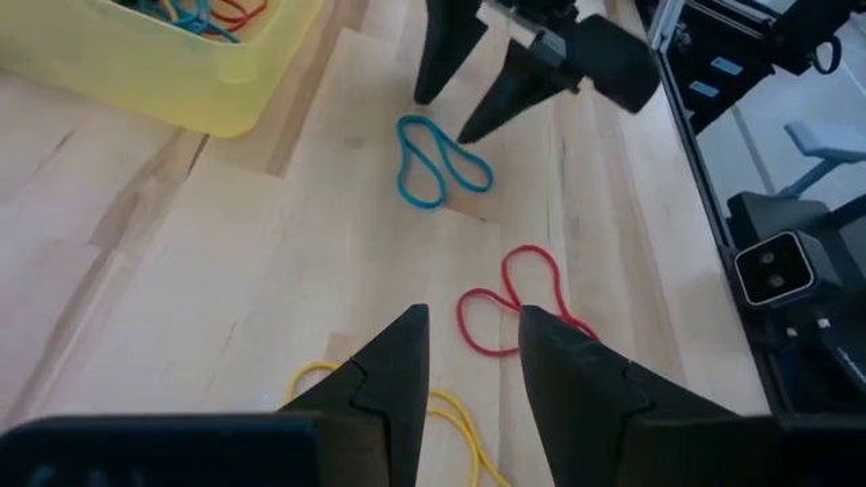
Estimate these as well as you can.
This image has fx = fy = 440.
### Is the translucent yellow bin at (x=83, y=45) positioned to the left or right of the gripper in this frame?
left

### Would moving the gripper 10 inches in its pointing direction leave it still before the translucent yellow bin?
no

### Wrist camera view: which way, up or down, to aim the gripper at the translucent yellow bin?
up

